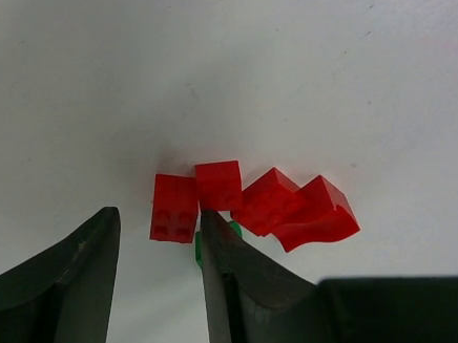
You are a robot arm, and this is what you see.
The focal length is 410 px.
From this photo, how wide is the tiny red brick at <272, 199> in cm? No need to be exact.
Something like 2 centimetres.

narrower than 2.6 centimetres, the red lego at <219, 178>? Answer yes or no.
Yes.

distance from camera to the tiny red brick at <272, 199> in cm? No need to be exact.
Around 15 centimetres.

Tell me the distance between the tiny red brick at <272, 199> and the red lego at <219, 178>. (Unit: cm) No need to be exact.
That's roughly 2 centimetres.

